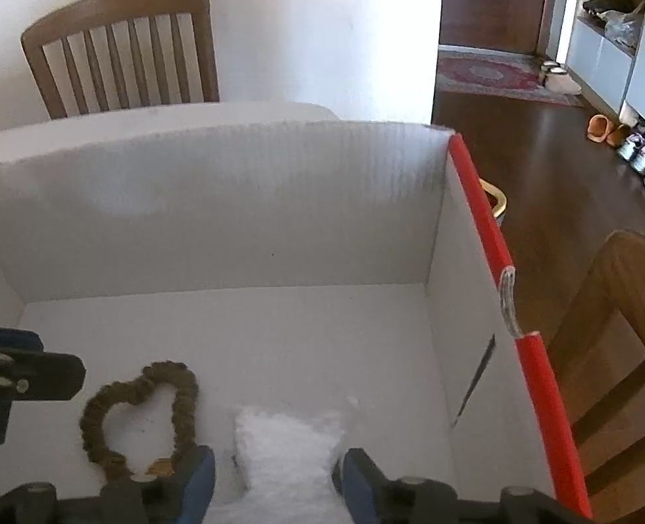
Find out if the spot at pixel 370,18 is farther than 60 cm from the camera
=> yes
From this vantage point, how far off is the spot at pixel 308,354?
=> roughly 26.4 cm
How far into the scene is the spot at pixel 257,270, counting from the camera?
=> roughly 28.9 cm
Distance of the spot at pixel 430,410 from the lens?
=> roughly 24.0 cm
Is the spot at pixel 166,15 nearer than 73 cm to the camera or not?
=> no
